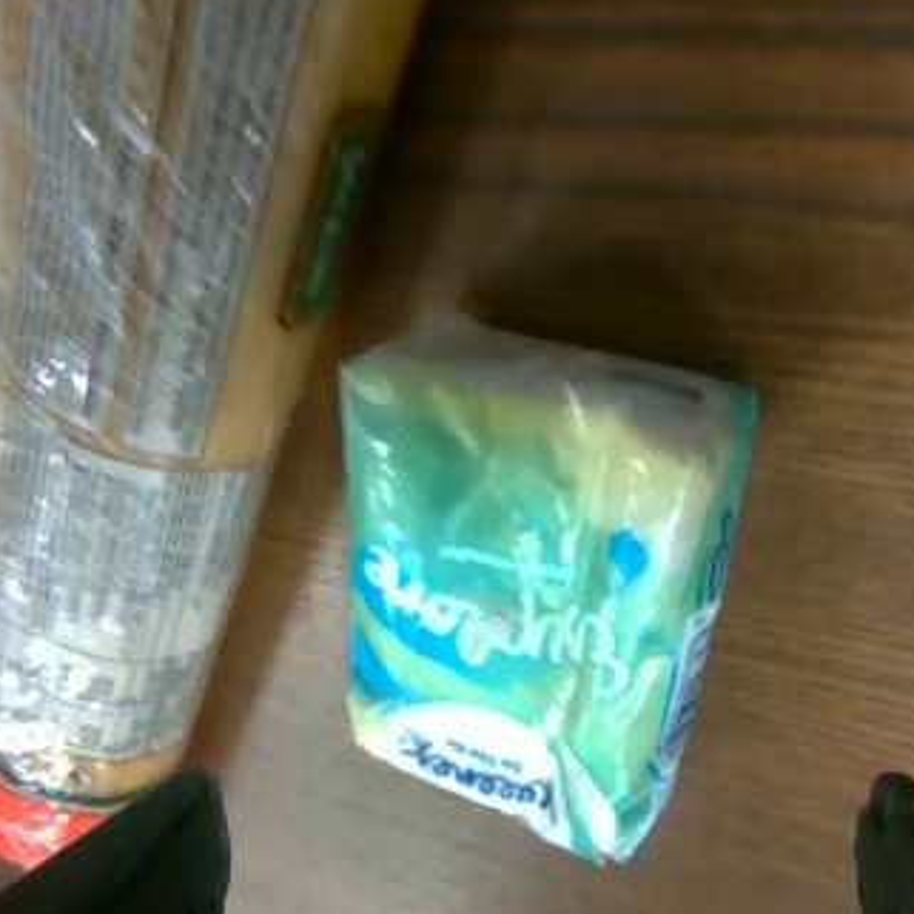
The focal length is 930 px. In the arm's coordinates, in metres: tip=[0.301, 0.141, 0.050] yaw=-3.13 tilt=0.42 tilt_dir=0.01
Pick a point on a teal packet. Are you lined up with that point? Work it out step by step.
Teal packet: pixel (542, 457)
Spot straight below the gripper: (644, 645)
Error right in the picture ≈ -0.015 m
Error up in the picture ≈ 0.025 m
Picture right, in the arm's axes = (cos(yaw), sin(yaw)) = (cos(-3.13), sin(-3.13)) = (-1.000, -0.012)
Picture up, in the arm's axes = (-sin(yaw), cos(yaw)) = (0.012, -1.000)
Move = error right × picture right + error up × picture up = -0.015 × (-1.000, -0.012) + 0.025 × (0.012, -1.000) = (0.015, -0.025) m
Target = tip + move = (0.301, 0.141) + (0.015, -0.025) = (0.316, 0.116) m
Distance to move = √(0.015² + (-0.025)²) = 0.029 m
Lined up (within 0.02 m)? 0.029 ≥ 0.02, so no
